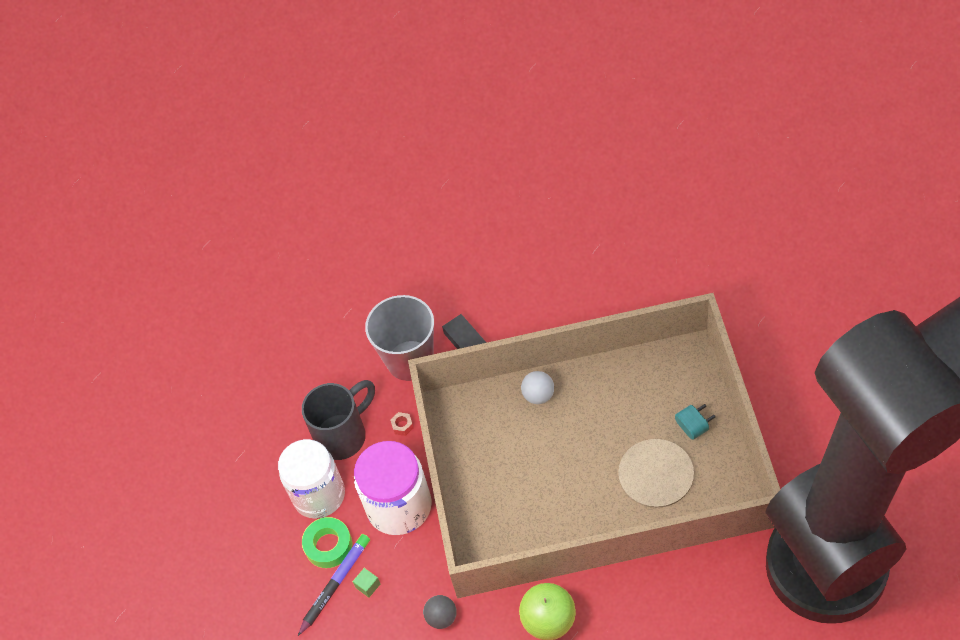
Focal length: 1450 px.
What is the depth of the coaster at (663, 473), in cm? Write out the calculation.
True span ≈ 9.1 cm
Endpoints: (619, 473), (693, 473)
Span in pixels = 693 − 619 = 74 px
Distance = focal length × true span / span in pixels = 1450 × 9.1 / 74 = 178.3 cm
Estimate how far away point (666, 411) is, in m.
1.854
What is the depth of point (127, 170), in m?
2.173
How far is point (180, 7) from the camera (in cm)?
234.6
